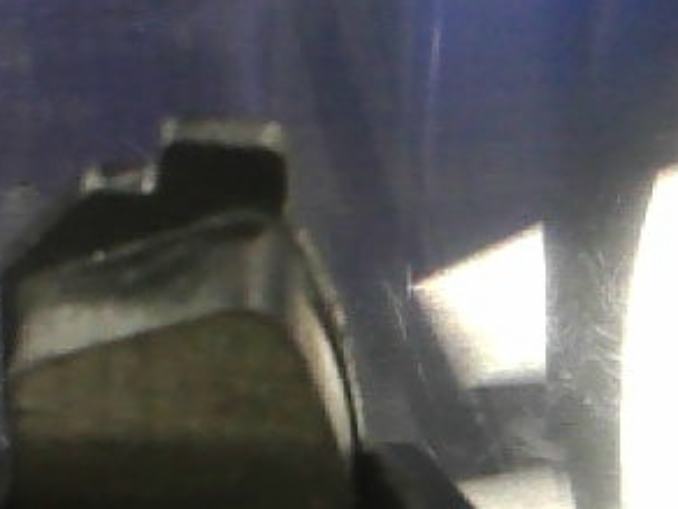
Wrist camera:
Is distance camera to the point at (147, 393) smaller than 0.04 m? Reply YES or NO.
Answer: NO
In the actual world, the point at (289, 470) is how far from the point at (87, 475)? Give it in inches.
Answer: 0.7 in
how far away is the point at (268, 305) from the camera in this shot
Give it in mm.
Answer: 97 mm
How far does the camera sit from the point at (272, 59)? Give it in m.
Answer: 0.430 m
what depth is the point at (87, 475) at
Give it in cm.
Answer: 10.6 cm
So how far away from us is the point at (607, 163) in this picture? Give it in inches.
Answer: 17.0 in
